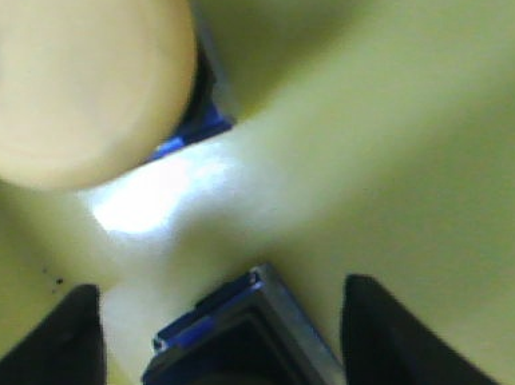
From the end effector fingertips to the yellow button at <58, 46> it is 0.059 metres.
